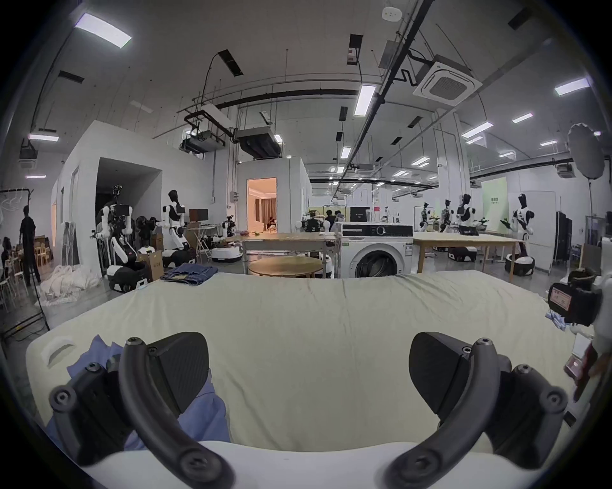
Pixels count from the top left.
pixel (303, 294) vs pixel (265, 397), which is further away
Pixel (303, 294).
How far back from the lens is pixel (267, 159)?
6.02 metres.
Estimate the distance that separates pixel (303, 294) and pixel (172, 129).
7.10 metres.
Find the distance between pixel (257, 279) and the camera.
0.92 metres.
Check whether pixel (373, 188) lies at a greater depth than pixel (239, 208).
Yes.
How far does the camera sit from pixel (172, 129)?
4.25 metres.
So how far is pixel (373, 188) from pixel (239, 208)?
5.60 metres.
